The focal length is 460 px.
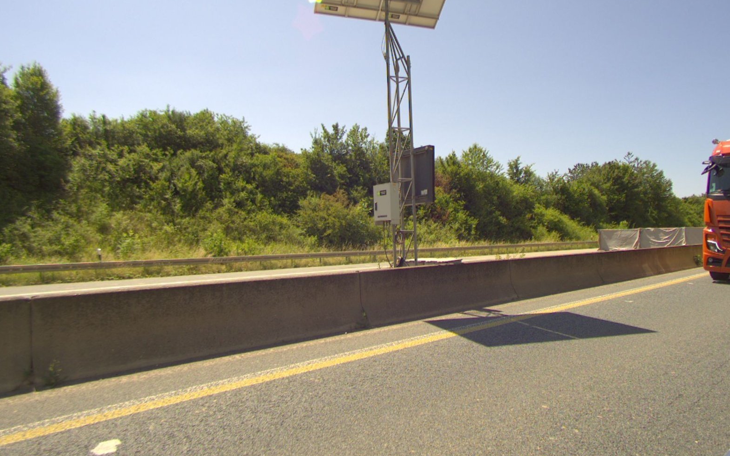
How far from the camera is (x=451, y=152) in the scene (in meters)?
48.8

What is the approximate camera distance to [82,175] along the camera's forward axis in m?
29.0

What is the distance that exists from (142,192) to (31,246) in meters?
7.62

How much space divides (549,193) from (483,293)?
59.5 metres

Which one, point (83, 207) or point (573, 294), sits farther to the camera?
point (83, 207)

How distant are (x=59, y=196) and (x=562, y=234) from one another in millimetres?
47659

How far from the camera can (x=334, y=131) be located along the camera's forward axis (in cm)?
4295

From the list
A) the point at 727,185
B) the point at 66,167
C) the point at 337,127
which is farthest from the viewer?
the point at 337,127

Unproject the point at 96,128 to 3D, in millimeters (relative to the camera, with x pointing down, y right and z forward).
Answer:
(-6704, -18689, 32573)

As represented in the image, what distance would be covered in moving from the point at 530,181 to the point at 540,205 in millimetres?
4890

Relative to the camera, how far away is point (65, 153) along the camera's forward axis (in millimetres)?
30769

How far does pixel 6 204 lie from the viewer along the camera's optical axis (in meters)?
25.3

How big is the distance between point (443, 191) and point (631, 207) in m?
42.9

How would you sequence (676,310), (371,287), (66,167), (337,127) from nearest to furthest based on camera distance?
1. (371,287)
2. (676,310)
3. (66,167)
4. (337,127)

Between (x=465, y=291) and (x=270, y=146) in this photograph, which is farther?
(x=270, y=146)

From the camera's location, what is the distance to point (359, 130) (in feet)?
144

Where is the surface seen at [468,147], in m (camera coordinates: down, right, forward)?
(-9.08, 12.19, 54.03)

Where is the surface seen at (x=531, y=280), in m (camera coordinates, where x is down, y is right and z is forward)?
(1.08, 3.60, 9.95)

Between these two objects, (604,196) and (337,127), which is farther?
(604,196)

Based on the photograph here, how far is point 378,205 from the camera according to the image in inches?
354

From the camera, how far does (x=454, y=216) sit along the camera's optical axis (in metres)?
43.9

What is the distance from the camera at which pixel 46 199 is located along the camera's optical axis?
26.2m

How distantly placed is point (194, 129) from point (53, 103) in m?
9.56
